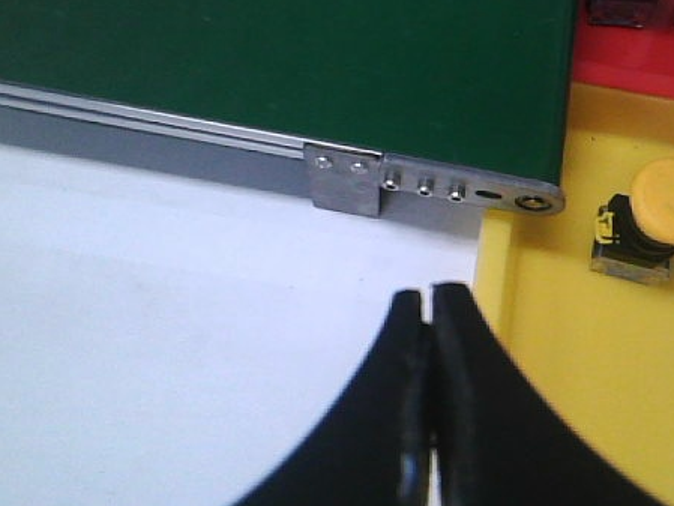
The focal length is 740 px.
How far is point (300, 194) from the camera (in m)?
0.374
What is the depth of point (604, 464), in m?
0.069
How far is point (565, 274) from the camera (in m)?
0.363
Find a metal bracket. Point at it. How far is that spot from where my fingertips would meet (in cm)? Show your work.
Where the fingertips would meet: pixel (443, 346), depth ≈ 11.7 cm
Metal bracket: pixel (344, 174), depth ≈ 32.8 cm
Ahead = object depth - fingertip depth = 32.8 - 11.7 = 21.1 cm
Right of the fingertips ≈ -3.8 cm
Down from the fingertips ≈ -1.8 cm
Distance = √(ahead² + right² + down²) = √(21.1² + (-3.8)² + (-1.8)²) = 21.5 cm
